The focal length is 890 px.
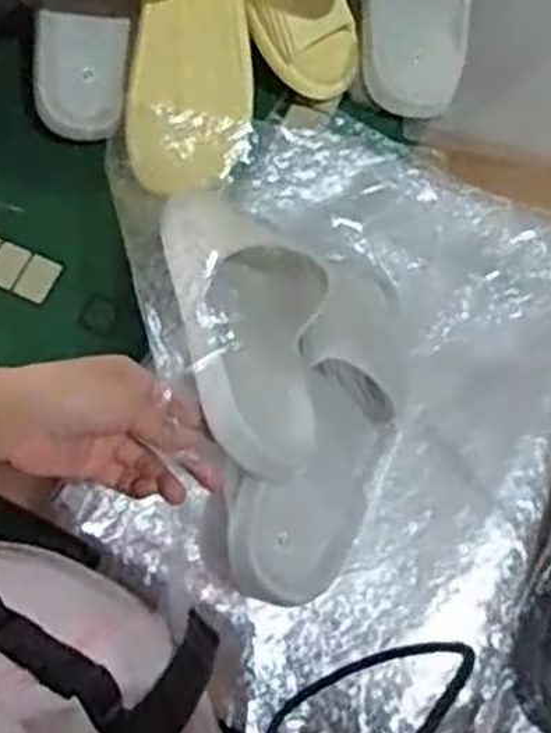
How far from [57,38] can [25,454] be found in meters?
0.434

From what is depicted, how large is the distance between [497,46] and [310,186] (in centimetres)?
23.5

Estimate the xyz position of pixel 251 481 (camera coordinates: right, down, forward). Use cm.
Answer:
(-1.7, 7.8, 62.5)

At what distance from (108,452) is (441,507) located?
0.280 m

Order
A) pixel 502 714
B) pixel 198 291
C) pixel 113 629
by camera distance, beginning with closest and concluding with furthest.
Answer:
pixel 113 629
pixel 198 291
pixel 502 714

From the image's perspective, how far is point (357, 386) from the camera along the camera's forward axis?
615 millimetres

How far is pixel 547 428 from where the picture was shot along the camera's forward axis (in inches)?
27.58

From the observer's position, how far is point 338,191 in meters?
0.746

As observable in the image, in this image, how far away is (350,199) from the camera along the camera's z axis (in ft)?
2.445

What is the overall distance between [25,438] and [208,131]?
0.358m

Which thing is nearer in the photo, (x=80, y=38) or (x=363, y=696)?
(x=363, y=696)

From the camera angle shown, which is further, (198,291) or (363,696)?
(363,696)

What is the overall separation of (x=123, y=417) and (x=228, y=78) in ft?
1.255

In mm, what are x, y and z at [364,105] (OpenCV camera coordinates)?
(77, -226, 768)

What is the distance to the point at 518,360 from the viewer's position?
0.716m

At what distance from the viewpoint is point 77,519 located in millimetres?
657

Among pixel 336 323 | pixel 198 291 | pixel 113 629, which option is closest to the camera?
pixel 113 629

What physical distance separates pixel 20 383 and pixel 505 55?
0.578m

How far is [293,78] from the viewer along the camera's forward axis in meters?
0.763

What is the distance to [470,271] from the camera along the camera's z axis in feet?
2.410

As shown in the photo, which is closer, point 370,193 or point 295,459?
point 295,459

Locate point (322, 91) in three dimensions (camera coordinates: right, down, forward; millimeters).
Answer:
(41, -238, 763)

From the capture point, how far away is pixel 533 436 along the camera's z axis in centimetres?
69.9
